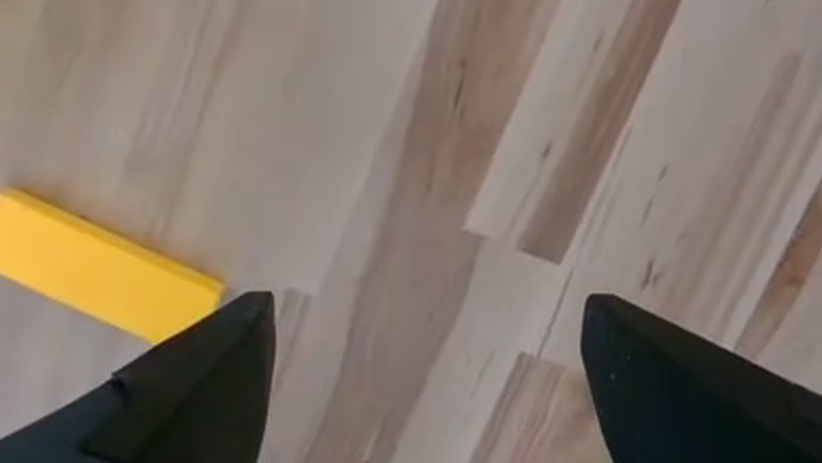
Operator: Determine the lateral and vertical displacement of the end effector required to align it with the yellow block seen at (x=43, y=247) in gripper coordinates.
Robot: You'd move 13.5 cm to the left and 4.6 cm down.
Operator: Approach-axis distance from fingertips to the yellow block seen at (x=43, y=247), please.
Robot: Around 13.8 cm to go.
